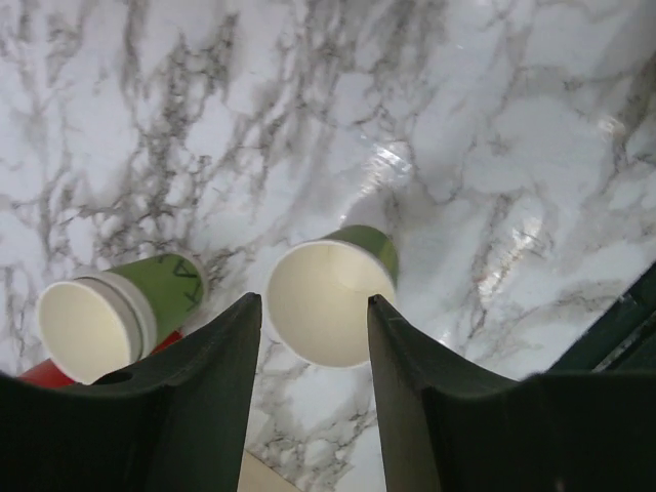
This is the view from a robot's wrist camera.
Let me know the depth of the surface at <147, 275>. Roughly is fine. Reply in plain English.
34 centimeters or so.
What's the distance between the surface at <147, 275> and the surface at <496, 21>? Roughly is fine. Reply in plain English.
They're about 33 centimeters apart.
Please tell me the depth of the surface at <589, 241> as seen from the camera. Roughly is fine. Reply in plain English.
Roughly 30 centimeters.
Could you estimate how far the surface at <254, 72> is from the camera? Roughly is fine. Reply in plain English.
Estimated at 34 centimeters.
